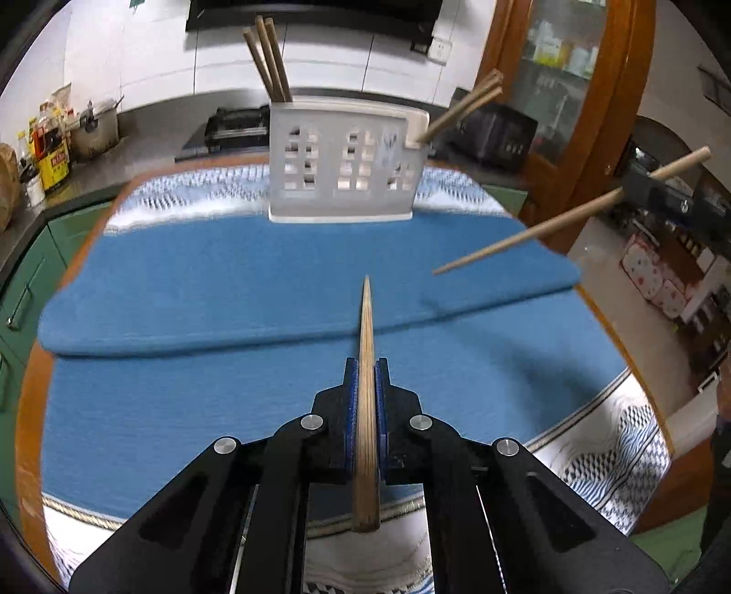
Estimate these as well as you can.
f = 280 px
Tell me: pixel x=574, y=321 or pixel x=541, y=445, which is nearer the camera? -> pixel x=541, y=445
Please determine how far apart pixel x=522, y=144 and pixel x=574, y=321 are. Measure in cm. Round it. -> ~75 centimeters
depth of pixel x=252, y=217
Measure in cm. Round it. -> ~32 centimeters
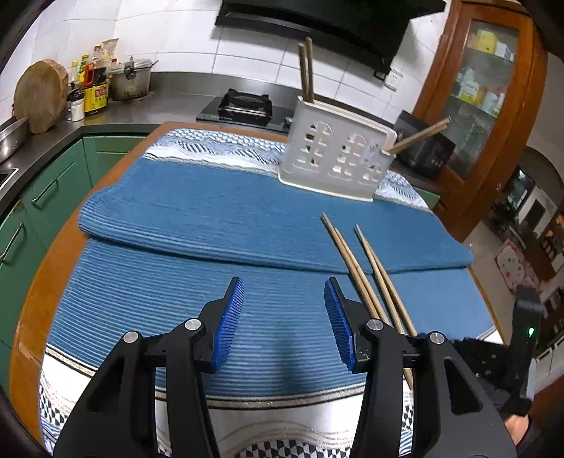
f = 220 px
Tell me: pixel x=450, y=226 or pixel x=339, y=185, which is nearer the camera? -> pixel x=339, y=185
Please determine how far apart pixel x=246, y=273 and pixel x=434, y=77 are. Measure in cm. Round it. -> ~146 centimeters
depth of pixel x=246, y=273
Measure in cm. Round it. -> ~22 centimeters
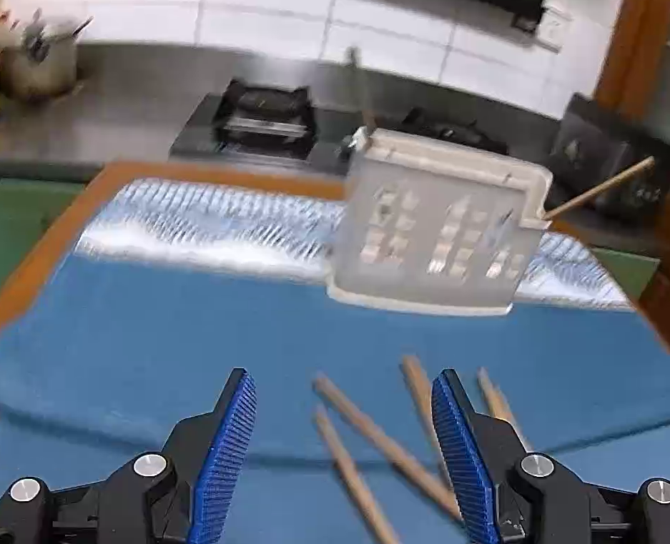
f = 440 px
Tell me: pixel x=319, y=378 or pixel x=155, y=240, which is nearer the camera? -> pixel x=319, y=378
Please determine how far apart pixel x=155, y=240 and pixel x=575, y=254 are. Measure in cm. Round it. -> ~56 centimeters
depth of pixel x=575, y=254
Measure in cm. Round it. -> ~58 centimeters
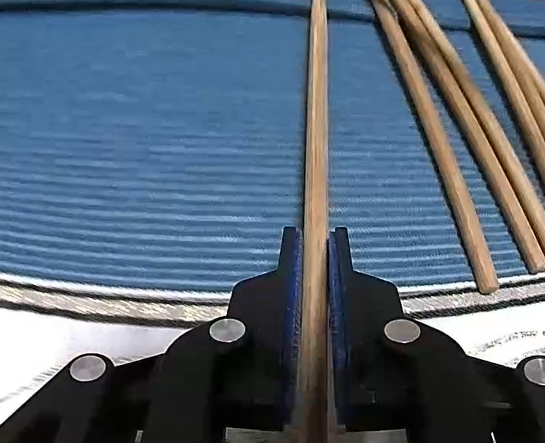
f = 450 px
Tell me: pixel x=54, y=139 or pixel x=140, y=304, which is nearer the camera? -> pixel x=140, y=304
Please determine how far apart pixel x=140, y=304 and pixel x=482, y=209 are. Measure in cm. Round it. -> ~13 centimeters
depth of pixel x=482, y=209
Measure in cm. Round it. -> ~16 centimeters
